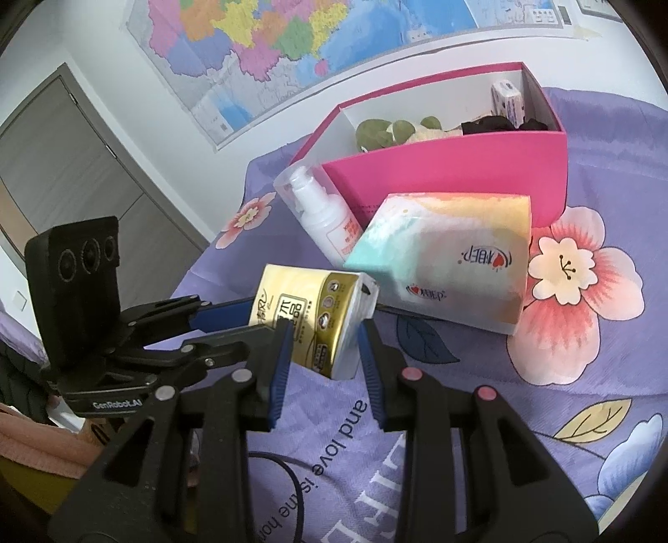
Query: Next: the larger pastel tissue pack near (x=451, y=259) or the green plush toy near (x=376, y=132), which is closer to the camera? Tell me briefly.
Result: It looks like the larger pastel tissue pack is nearer.
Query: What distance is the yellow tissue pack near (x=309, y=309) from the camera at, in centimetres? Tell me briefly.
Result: Close to 12.6 centimetres.
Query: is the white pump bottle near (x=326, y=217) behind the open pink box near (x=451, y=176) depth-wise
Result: yep
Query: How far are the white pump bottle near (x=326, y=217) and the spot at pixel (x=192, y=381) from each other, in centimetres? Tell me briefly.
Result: They're about 15.7 centimetres apart.
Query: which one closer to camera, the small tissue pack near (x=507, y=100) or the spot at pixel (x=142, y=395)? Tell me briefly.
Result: It looks like the spot at pixel (x=142, y=395) is nearer.
